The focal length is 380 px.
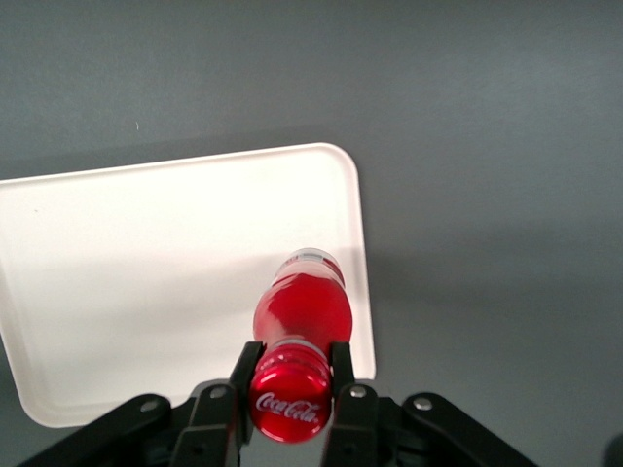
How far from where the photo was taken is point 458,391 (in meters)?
0.41

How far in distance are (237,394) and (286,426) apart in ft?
0.07

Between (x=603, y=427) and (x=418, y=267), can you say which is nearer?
(x=418, y=267)

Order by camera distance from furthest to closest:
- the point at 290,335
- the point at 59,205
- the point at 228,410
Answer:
the point at 59,205 → the point at 290,335 → the point at 228,410

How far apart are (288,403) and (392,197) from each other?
28.4 centimetres

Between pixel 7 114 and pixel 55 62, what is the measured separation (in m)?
0.07

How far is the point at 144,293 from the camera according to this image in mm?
387

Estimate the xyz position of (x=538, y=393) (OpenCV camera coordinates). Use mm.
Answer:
(248, 178, 414)

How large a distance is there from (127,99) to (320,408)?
34.8 centimetres

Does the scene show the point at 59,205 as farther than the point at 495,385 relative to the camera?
No

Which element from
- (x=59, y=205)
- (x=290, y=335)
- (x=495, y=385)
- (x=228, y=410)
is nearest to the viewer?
(x=228, y=410)

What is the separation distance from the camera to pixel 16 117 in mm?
355

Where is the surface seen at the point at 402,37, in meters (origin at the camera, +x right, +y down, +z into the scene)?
(0.080, -0.182, 0.345)

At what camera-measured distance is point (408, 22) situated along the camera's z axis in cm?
34.3

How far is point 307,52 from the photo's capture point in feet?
1.14

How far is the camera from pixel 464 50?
13.69 inches

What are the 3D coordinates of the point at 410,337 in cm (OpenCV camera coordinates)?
(10.1, 11.0, 40.0)

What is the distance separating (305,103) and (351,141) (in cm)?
5.7

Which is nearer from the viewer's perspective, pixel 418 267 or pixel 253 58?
pixel 253 58

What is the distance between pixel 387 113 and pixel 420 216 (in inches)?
4.16

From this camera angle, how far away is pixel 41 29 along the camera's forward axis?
341mm

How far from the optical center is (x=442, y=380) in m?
0.41

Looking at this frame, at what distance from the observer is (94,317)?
391 millimetres
